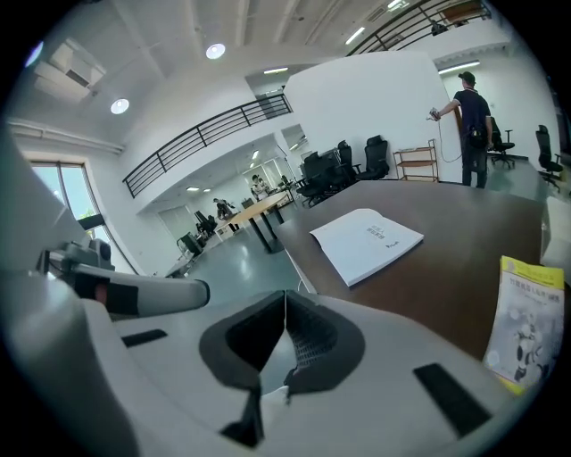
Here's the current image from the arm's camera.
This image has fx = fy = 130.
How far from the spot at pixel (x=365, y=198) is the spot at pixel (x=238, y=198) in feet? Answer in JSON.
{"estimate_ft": 19.0}
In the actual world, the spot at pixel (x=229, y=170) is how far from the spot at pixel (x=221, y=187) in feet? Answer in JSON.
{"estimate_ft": 2.8}
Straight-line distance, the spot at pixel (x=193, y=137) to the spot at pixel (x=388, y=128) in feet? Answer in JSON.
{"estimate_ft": 16.8}
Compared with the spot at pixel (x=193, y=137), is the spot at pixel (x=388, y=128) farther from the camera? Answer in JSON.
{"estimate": false}
